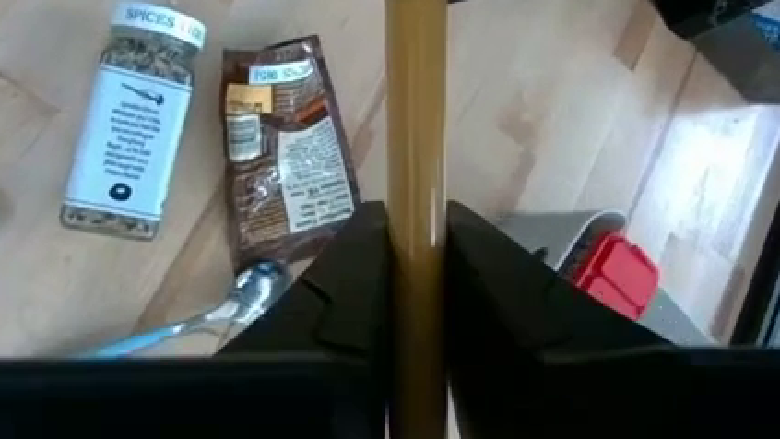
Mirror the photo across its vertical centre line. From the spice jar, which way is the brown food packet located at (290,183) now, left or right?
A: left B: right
A: left
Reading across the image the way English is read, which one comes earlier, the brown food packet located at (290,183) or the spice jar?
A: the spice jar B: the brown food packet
A: the spice jar
